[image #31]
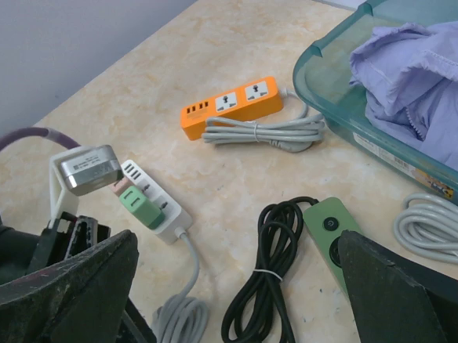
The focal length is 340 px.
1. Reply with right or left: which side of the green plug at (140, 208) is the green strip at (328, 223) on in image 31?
right
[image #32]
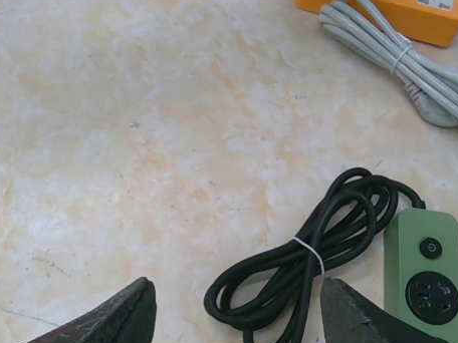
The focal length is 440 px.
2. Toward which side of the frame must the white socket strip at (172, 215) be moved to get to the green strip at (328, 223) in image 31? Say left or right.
right
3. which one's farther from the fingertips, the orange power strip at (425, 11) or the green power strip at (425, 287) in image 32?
orange power strip
